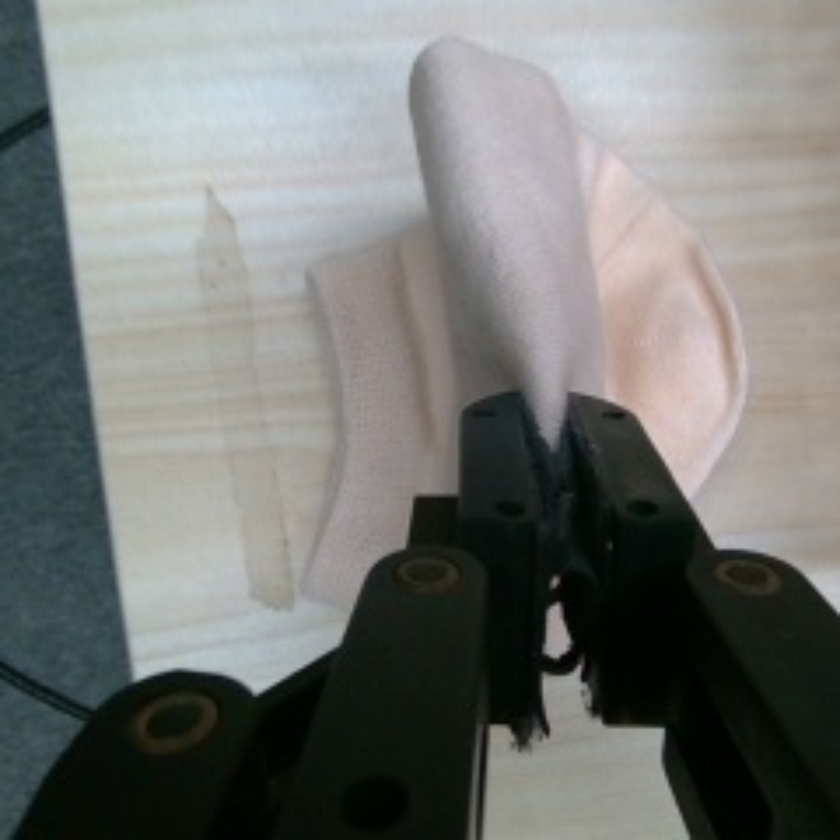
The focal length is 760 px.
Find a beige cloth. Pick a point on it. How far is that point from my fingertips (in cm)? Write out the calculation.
Where the fingertips would meet: at (540, 470), depth ~ 11.4 cm
Beige cloth: at (593, 330), depth ~ 13.5 cm
Ahead = object depth - fingertip depth = 13.5 - 11.4 = 2.1 cm
Right of the fingertips ~ 1.1 cm
Down from the fingertips ~ -2.3 cm
Total distance = sqrt(ahead**2 + right**2 + down**2) = sqrt(2.1**2 + 1.1**2 + (-2.3)**2) = 3.3 cm
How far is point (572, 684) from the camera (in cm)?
17.1
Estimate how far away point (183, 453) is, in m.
0.162
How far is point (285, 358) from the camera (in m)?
0.163
